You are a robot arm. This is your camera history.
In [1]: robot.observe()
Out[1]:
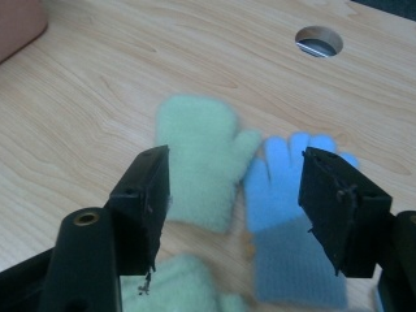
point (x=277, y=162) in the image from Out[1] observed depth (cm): 22.3
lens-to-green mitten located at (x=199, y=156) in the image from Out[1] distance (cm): 21.3
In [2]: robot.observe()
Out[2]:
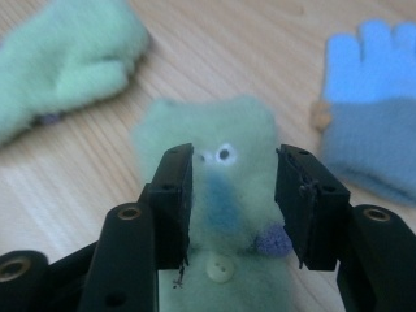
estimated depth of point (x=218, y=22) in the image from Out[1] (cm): 31.8
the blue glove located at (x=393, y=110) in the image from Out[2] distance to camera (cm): 15.1
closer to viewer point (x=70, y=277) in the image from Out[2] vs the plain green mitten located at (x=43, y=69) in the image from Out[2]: point (x=70, y=277) in the image from Out[2]
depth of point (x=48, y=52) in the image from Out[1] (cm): 30.0
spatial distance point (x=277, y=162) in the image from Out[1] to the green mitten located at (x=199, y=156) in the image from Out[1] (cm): 6.2
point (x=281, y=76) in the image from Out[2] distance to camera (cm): 17.6
